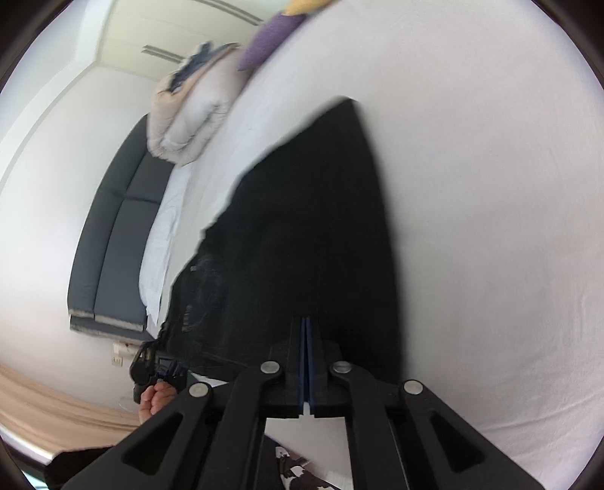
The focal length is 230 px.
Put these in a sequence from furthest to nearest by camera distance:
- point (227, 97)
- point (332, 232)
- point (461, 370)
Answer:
point (227, 97) > point (332, 232) > point (461, 370)

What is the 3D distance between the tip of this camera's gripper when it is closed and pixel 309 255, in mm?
48

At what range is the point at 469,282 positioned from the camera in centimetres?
8.0

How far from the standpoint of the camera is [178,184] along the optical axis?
129.2cm

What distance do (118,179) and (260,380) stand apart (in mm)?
1989

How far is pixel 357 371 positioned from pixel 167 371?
1.412ft

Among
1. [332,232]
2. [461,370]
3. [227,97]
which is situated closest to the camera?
[461,370]

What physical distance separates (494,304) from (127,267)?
1.716m

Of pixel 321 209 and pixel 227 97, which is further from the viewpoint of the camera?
pixel 227 97

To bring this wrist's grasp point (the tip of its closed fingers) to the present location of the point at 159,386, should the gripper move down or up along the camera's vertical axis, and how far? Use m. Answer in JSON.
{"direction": "down", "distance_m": 0.195}

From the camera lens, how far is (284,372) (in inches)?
3.13

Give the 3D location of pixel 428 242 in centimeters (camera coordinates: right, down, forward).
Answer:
(6.1, -0.9, 10.1)

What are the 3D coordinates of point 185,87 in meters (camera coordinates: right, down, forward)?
(-0.556, -0.823, 0.770)

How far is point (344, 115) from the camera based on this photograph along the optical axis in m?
0.167

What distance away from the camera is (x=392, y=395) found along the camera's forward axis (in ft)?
0.221

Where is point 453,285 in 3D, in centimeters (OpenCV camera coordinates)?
(6.7, 1.1, 8.6)

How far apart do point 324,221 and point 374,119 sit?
8.8 centimetres

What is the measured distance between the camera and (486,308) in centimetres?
7.1

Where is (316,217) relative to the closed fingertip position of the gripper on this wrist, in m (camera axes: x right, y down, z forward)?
(0.009, -0.066, 0.030)

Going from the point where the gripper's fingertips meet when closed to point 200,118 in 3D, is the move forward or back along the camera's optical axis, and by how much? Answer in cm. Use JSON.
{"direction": "forward", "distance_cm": 75.0}

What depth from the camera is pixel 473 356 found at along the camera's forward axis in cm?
7.0

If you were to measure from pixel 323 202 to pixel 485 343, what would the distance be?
0.427 ft

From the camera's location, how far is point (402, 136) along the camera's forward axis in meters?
0.120

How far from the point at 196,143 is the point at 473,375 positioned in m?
1.362

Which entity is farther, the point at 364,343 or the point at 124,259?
the point at 124,259

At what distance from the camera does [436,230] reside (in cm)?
9.8

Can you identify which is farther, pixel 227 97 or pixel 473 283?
pixel 227 97
